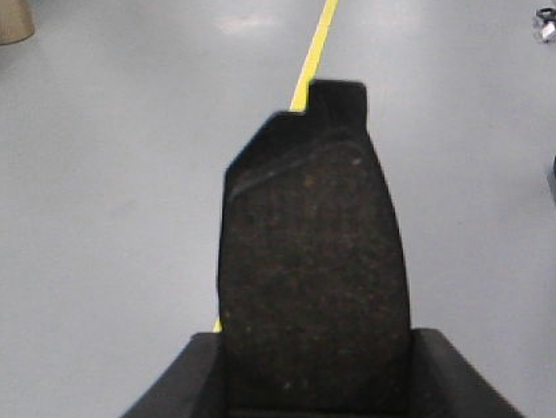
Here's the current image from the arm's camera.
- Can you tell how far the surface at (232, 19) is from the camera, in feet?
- roughly 10.6 ft
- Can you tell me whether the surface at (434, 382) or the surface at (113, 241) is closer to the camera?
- the surface at (434, 382)
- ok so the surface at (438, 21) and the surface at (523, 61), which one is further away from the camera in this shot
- the surface at (438, 21)
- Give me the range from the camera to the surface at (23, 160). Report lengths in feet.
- roughly 7.5 ft
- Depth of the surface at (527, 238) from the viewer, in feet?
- roughly 5.6 ft
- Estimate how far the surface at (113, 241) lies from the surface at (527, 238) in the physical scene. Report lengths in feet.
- roughly 3.7 ft
